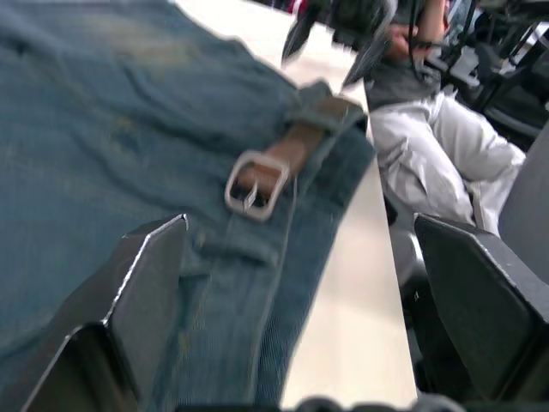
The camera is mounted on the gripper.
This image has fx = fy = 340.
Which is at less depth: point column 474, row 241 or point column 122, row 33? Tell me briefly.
Point column 474, row 241 is closer.

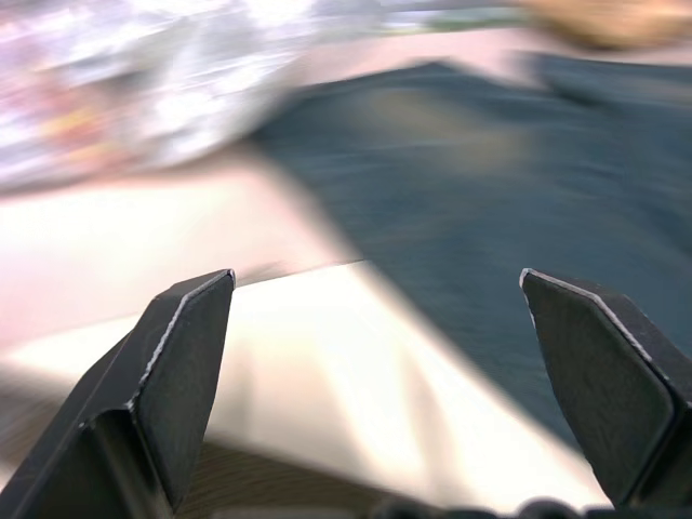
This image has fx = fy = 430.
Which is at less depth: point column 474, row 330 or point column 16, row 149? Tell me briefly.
Point column 474, row 330 is closer.

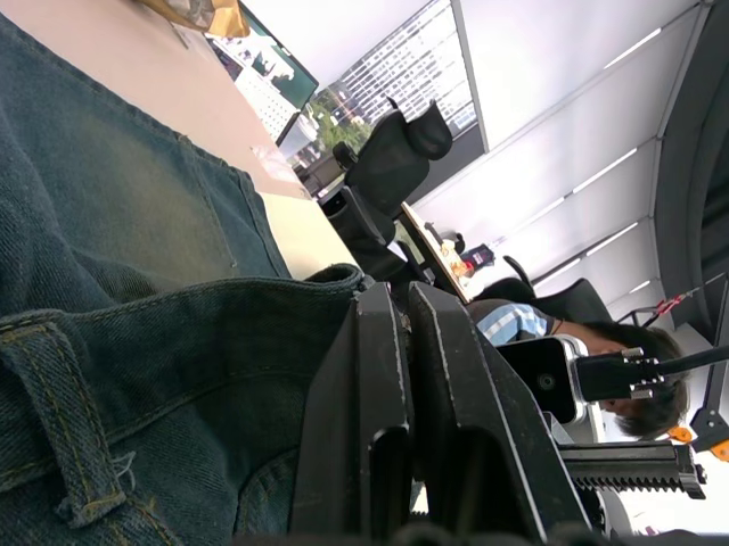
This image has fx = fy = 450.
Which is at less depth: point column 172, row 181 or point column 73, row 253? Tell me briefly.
Point column 73, row 253 is closer.

